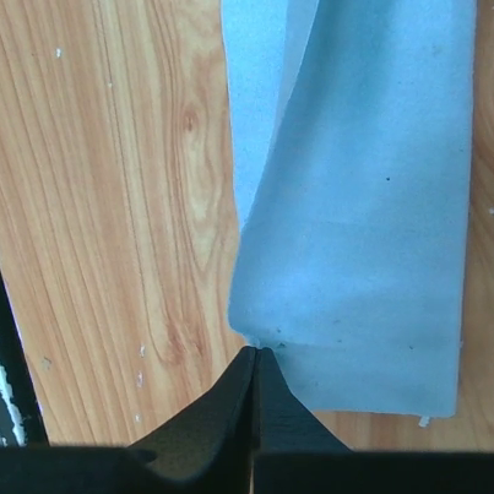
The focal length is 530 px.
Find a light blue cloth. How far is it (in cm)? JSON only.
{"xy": [348, 68], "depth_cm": 12.8}
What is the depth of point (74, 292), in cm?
17.3
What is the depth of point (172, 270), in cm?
16.3
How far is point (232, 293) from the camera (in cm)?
15.9
